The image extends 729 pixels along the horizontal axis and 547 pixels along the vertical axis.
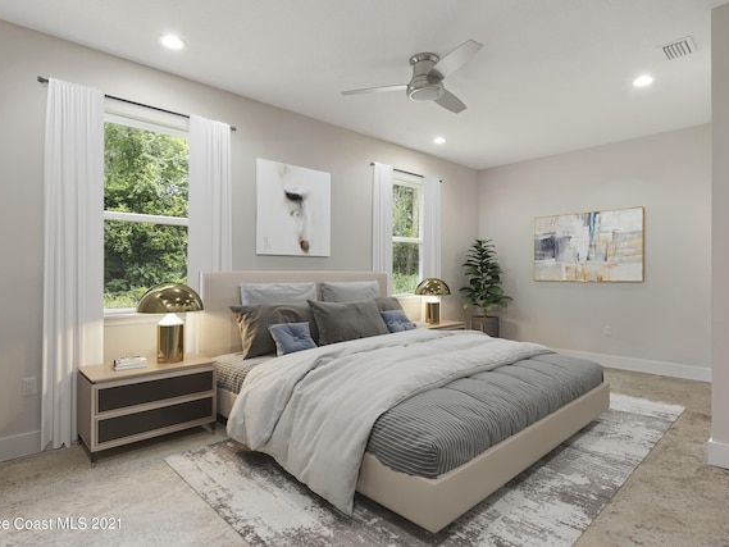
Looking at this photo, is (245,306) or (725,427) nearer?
(725,427)

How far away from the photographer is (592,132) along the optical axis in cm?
488

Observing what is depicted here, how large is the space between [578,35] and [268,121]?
2805 mm

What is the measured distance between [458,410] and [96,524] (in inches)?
73.1

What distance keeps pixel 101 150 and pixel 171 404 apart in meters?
1.96

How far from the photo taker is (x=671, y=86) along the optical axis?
362 cm

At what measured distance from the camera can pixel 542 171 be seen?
235 inches

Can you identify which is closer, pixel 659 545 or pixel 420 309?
pixel 659 545

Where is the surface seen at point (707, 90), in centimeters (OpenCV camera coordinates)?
(314, -168, 367)

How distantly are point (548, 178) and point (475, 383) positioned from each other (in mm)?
4435

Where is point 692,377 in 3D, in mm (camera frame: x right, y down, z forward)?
(3805, 1203, 4659)

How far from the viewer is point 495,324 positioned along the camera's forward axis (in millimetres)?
6101

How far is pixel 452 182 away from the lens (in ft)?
20.7

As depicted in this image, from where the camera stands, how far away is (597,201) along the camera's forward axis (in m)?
5.40

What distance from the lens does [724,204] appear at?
8.14 ft

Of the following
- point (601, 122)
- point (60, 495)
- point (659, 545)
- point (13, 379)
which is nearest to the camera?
point (659, 545)

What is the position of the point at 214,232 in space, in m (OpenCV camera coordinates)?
(-1.33, -0.37, 3.71)

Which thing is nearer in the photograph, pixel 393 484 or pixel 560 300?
pixel 393 484

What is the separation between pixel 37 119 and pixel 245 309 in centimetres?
196

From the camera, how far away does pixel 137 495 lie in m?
2.30

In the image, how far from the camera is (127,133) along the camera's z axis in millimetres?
3434

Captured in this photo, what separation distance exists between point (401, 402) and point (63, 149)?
9.64ft

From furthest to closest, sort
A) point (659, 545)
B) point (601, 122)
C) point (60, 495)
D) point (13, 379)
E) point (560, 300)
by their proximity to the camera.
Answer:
point (560, 300), point (601, 122), point (13, 379), point (60, 495), point (659, 545)
